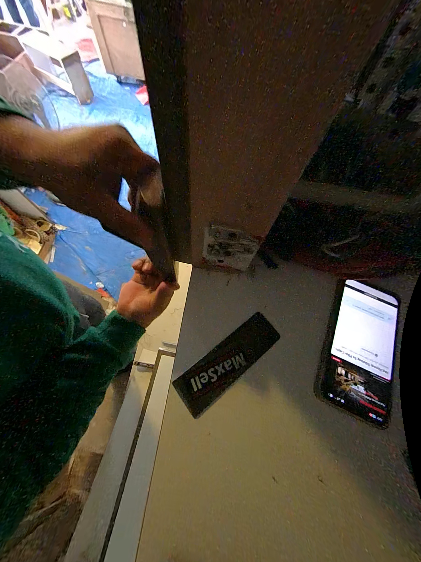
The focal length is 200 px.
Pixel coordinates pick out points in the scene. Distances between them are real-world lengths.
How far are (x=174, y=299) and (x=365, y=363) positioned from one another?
0.72m

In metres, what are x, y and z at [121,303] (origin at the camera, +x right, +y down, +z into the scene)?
(-0.155, 0.040, 0.345)

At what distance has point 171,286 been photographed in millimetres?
307

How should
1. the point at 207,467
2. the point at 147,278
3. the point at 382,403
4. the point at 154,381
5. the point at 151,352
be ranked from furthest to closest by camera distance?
1. the point at 151,352
2. the point at 154,381
3. the point at 147,278
4. the point at 207,467
5. the point at 382,403

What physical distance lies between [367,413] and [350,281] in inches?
6.05

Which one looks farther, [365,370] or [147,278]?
[147,278]

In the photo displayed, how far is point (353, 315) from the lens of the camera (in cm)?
25.4

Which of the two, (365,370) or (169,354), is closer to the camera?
(365,370)

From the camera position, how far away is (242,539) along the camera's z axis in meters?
0.19

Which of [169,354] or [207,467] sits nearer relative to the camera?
[207,467]

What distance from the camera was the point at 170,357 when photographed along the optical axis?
73.6 cm

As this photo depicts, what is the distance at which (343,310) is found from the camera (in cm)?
25.5

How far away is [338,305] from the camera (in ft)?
0.85

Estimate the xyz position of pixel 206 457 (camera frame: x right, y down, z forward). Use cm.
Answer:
(-0.5, 22.8, 25.6)

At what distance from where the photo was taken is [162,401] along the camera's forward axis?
0.64m

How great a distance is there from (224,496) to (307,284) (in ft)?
0.88

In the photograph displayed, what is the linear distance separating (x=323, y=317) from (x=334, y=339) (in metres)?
0.03

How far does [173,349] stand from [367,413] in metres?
0.65

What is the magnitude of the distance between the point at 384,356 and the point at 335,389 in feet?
0.25

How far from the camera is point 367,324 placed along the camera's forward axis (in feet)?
0.82

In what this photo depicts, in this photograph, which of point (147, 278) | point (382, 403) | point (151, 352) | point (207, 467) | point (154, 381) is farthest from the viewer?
point (151, 352)

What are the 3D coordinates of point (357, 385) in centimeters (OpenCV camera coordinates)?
(16.5, 11.7, 22.3)

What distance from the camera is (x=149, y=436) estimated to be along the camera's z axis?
0.55 meters
